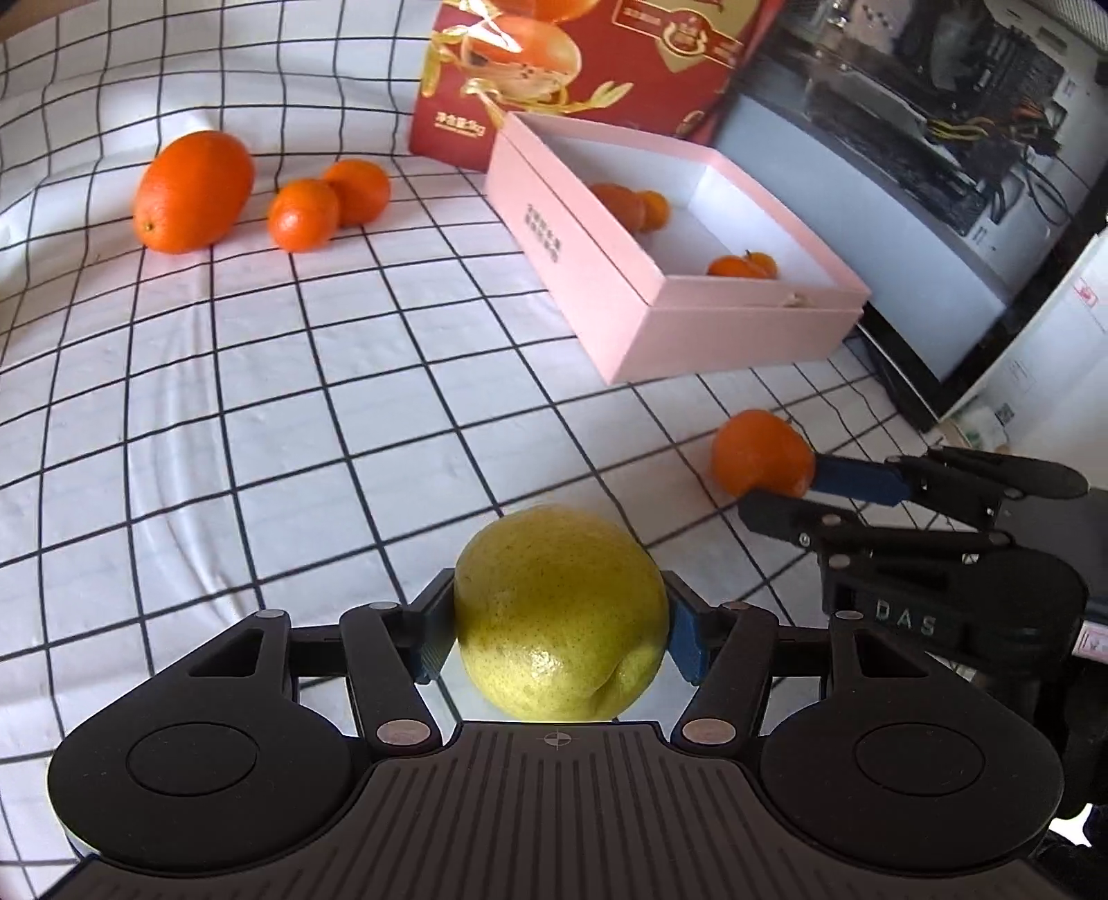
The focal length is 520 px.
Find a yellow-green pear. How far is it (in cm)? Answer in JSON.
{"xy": [561, 610], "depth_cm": 10.6}
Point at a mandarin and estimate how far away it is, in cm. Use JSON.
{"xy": [759, 454], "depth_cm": 20.6}
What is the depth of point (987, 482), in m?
0.153
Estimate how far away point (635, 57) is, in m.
0.294
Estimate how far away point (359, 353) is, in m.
0.224
